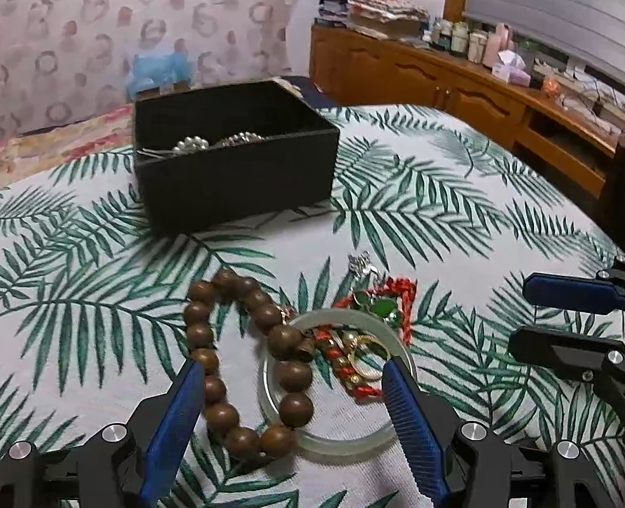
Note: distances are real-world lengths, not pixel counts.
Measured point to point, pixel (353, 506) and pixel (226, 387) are 0.076 meters apart.
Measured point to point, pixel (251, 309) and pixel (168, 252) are 0.076 meters apart.
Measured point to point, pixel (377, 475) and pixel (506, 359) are 0.099 meters apart.
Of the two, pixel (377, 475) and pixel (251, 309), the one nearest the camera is pixel (377, 475).
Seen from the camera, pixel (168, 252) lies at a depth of 0.199 meters.
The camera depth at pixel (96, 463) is 0.055 meters.
